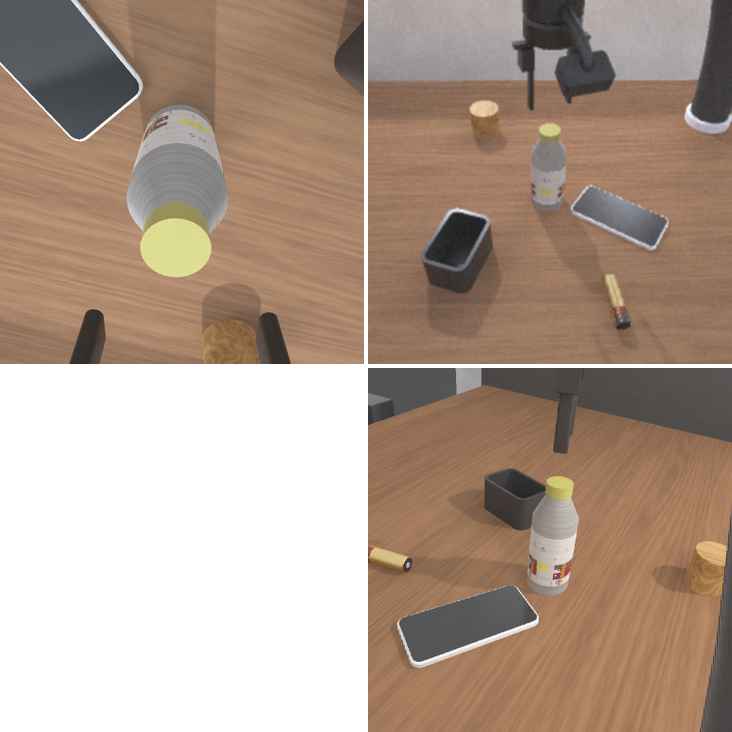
**What's the depth of the bottle at pixel (x=177, y=191) in this frame (cm)?**
16.9

**So how far away from us is the cylinder at pixel (x=230, y=343) in this picture (cm)?**
33.7

**Which is the far one, the phone at pixel (x=55, y=58) or the spot at (x=15, y=256)?**
spot at (x=15, y=256)

**20 cm: is the spot at (x=83, y=270) farther than that from the camera? True or false?**
true

**Say whether the spot at (x=13, y=182) sits closer to the lens than the spot at (x=221, y=45) does. True or false?**
false

**How far does the camera sit from the spot at (x=263, y=26) (cm)?**
25.1

